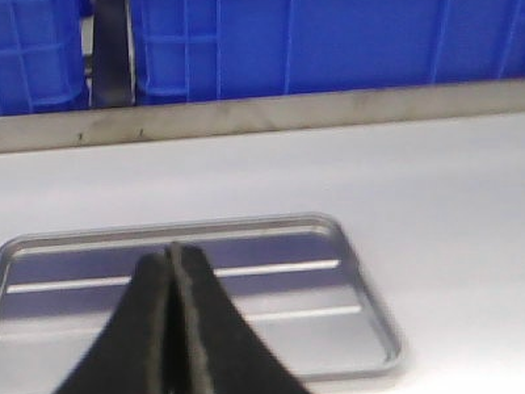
Is the tray @ x=322, y=283 on the gripper's right or left side?
Should be right.
Report the distance the tray @ x=322, y=283 lies ahead of the fingertips along the gripper's heading. Roughly is fine.
9 inches in the pointing direction.
